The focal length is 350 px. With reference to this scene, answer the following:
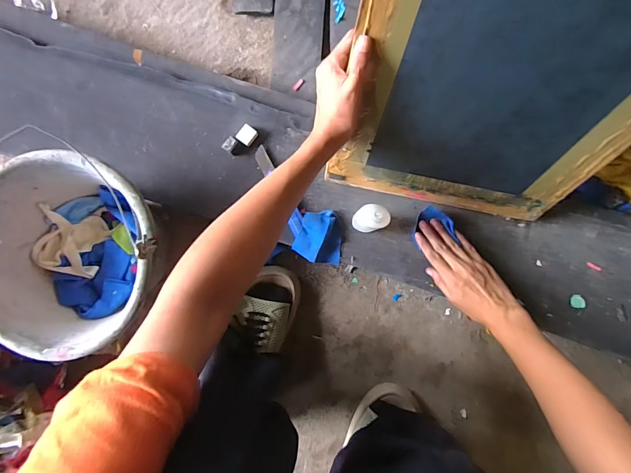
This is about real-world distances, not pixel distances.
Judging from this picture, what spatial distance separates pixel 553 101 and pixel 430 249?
0.747 ft

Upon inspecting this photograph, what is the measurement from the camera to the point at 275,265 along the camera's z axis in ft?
1.85

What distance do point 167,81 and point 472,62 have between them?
429 mm

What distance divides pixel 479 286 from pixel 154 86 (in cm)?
54.6

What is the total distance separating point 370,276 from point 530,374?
0.26 meters

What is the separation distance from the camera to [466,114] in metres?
0.37

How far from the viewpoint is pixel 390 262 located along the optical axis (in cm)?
52.0

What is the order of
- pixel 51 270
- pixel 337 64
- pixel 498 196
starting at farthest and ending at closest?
pixel 51 270 → pixel 498 196 → pixel 337 64

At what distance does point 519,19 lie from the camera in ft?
0.93

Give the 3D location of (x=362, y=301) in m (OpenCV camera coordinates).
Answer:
(0.079, 0.108, 0.586)

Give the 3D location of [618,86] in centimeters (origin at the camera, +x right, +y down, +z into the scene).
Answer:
(27.4, -13.6, 31.8)

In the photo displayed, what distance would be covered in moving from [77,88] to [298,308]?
1.589 feet

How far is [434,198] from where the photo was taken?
0.50 meters

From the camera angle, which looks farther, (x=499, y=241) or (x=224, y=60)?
(x=224, y=60)

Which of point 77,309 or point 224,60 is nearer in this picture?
point 77,309

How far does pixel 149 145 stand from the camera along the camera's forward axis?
53.1 centimetres

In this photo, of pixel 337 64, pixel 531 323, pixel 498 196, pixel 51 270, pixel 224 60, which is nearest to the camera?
pixel 337 64

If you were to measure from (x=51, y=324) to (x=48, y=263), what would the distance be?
97 millimetres

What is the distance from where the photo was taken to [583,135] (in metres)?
0.37

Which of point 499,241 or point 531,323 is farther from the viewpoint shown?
point 499,241

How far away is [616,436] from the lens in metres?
0.29

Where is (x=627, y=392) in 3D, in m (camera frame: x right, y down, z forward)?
(0.513, 0.256, 0.579)

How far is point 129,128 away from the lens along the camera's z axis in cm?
53.4
